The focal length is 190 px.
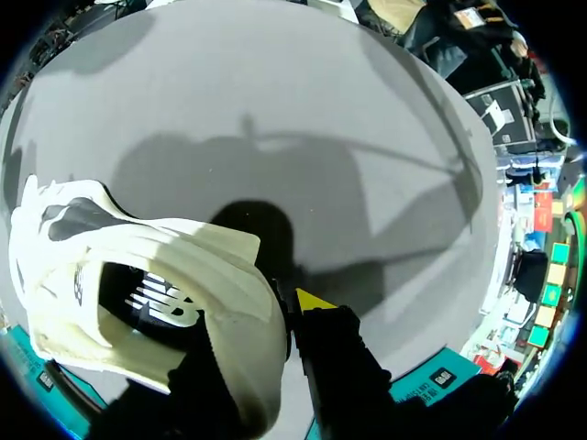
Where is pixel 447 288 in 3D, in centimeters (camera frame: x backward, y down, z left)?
(-23.9, 12.1, -28.2)

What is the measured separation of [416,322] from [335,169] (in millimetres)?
265

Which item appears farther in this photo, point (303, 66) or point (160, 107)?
point (303, 66)

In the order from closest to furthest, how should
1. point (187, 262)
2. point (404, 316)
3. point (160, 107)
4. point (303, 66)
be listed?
1. point (187, 262)
2. point (160, 107)
3. point (303, 66)
4. point (404, 316)

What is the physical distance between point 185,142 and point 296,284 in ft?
0.507

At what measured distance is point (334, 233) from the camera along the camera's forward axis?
17.2cm

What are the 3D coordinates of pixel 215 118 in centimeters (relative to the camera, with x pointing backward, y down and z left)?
(-13.9, -8.5, 6.0)

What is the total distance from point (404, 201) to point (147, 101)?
0.289 m

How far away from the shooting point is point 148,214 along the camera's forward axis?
130 millimetres

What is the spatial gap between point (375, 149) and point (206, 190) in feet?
0.549

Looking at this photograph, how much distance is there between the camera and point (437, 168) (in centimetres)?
21.0

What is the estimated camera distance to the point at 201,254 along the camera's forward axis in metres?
0.104

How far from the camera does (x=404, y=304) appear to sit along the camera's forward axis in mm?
206

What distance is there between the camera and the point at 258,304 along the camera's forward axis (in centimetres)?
9.6

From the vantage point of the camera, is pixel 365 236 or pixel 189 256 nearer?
pixel 189 256

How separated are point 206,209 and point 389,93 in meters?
0.250

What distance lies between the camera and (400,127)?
0.188 meters

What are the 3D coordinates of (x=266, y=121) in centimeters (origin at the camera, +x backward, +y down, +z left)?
(-15.0, -8.4, 1.8)

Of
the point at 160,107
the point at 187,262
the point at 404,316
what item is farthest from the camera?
the point at 404,316

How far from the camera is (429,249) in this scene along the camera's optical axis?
0.697 feet

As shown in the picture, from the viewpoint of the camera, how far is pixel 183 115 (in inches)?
5.20

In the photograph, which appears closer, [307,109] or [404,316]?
[307,109]

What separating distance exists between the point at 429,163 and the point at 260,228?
23.7cm
